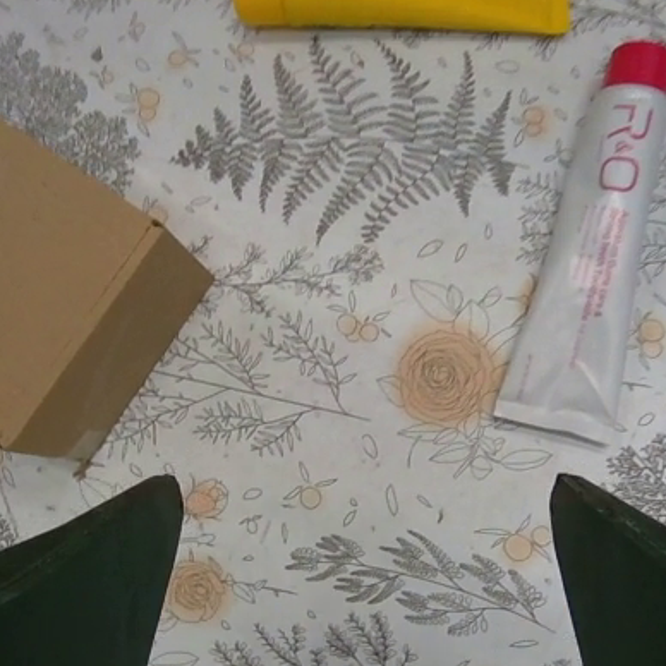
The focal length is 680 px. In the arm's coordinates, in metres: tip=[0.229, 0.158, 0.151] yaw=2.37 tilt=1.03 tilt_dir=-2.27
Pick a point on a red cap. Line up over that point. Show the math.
Red cap: at (639, 62)
Spot straight below the gripper: (408, 499)
Error right in the picture ≈ 0.096 m
Error up in the picture ≈ 0.173 m
Picture right, in the arm's axes = (cos(yaw), sin(yaw)) = (cos(2.37), sin(2.37)) = (-0.717, 0.697)
Picture up, in the arm's axes = (-sin(yaw), cos(yaw)) = (-0.697, -0.717)
Move = error right × picture right + error up × picture up = 0.096 × (-0.717, 0.697) + 0.173 × (-0.697, -0.717) = (-0.189, -0.057) m
New position = tip + move = (0.229, 0.158) + (-0.189, -0.057) = (0.040, 0.101) m
Length of the move = √((-0.189)² + (-0.057)²) = 0.197 m
Lined up before the move (within 0.02 m)? 0.197 ≥ 0.02, so no
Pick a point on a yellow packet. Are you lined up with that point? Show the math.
Yellow packet: at (491, 9)
Spot straight below the gripper: (408, 499)
Error right in the picture ≈ 0.039 m
Error up in the picture ≈ 0.212 m
Picture right, in the arm's axes = (cos(yaw), sin(yaw)) = (cos(2.37), sin(2.37)) = (-0.717, 0.697)
Picture up, in the arm's axes = (-sin(yaw), cos(yaw)) = (-0.697, -0.717)
Move = error right × picture right + error up × picture up = 0.039 × (-0.717, 0.697) + 0.212 × (-0.697, -0.717) = (-0.176, -0.125) m
New position = tip + move = (0.229, 0.158) + (-0.176, -0.125) = (0.053, 0.033) m
Length of the move = √((-0.176)² + (-0.125)²) = 0.216 m
Lined up (within 0.02 m)? 0.216 ≥ 0.02, so no
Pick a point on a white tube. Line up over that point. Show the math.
White tube: at (563, 383)
Spot straight below the gripper: (408, 499)
Error right in the picture ≈ 0.065 m
Error up in the picture ≈ 0.046 m
Picture right, in the arm's axes = (cos(yaw), sin(yaw)) = (cos(2.37), sin(2.37)) = (-0.717, 0.697)
Picture up, in the arm's axes = (-sin(yaw), cos(yaw)) = (-0.697, -0.717)
Move = error right × picture right + error up × picture up = 0.065 × (-0.717, 0.697) + 0.046 × (-0.697, -0.717) = (-0.079, 0.012) m
New position = tip + move = (0.229, 0.158) + (-0.079, 0.012) = (0.150, 0.170) m
Length of the move = √((-0.079)² + 0.012²) = 0.080 m
Lined up before the move (within 0.02 m)? 0.080 ≥ 0.02, so no
